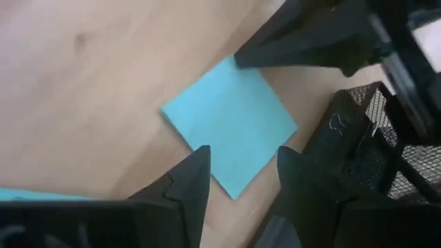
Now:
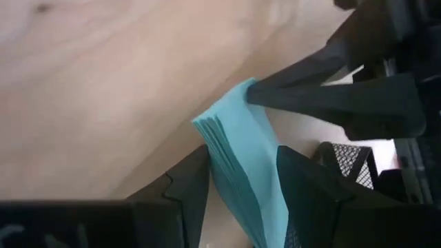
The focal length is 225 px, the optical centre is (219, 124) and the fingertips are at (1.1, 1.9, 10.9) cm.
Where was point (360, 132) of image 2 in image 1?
[349, 65]
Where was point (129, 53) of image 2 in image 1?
[137, 55]
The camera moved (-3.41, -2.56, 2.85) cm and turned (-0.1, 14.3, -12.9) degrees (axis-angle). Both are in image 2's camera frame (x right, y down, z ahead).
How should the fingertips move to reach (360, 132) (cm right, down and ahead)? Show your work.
Match in image 1: (349, 65)
Lens distortion: small
With the camera's turn undone = (349, 65) rotated by (0.1, -14.3, 12.9) degrees = (291, 92)
Shift in x = 291 - 360 = -69 px
Pixels from centre = 291 - 219 = 72 px
Depth = (focal length * move right - pixels from centre * move ahead) / shift = (225 * (-3.41) - 72 * 2.85) / (-69) = (-767.25 - 205.2) / (-69) = -972.45 / (-69) = 14.1 cm
Right of the camera = (x - centre x) * depth / focal length = (360 - 219) * 14.1 / 225 = 8.8 cm
Down from the camera = (y - centre y) * depth / focal length = (132 - 124) * 14.1 / 225 = 0.5 cm
From the fingertips = (right, down, depth) - fingertips = (8.8, 0.5, 14.1) - (1.1, 1.9, 10.9) = (7.7, -1.4, 3.2) cm
Between the fingers? no
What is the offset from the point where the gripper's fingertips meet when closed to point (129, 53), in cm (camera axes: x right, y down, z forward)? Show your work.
Match in image 1: (137, 55)
Lens distortion: small
With the camera's turn undone = (137, 55) rotated by (0.1, -14.3, 12.9) degrees = (87, 20)
Shift in x = 87 - 129 = -42 px
Pixels from centre = 87 - 219 = -132 px
Depth = (focal length * move right - pixels from centre * move ahead) / shift = (225 * (-3.41) - (-132) * 2.85) / (-42) = (-767.25 - (-376.2)) / (-42) = -391.05 / (-42) = 9.3 cm
Right of the camera = (x - centre x) * depth / focal length = (129 - 219) * 9.3 / 225 = -3.7 cm
Down from the camera = (y - centre y) * depth / focal length = (53 - 124) * 9.3 / 225 = -2.9 cm
From the fingertips = (right, down, depth) - fingertips = (-3.7, -2.9, 9.3) - (1.1, 1.9, 10.9) = (-4.8, -4.8, -1.6) cm
Between the fingers? no
